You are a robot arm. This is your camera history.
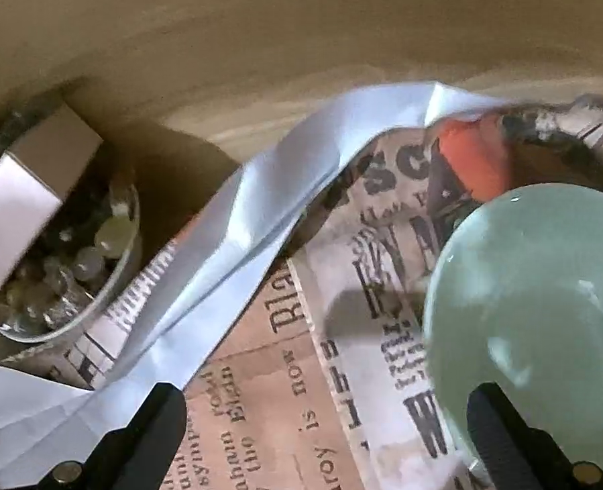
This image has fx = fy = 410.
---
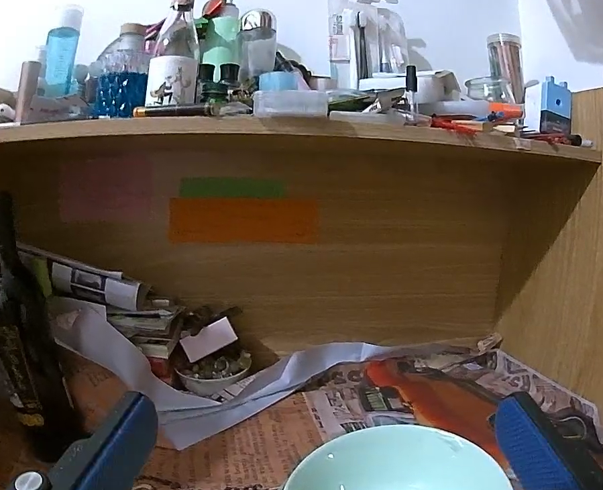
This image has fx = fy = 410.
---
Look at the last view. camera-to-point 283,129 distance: 35.0 cm
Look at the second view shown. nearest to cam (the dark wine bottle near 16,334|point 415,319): the dark wine bottle near 16,334
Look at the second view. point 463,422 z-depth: 45.3 cm
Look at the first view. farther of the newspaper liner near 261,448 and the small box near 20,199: the newspaper liner
